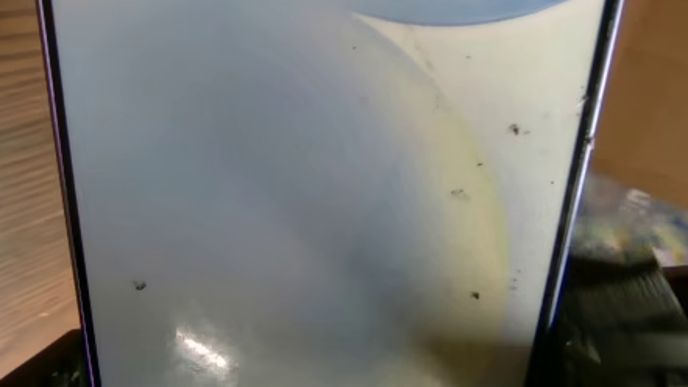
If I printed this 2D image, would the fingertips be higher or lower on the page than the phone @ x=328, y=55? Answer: Lower
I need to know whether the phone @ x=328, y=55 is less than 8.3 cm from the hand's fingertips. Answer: Yes
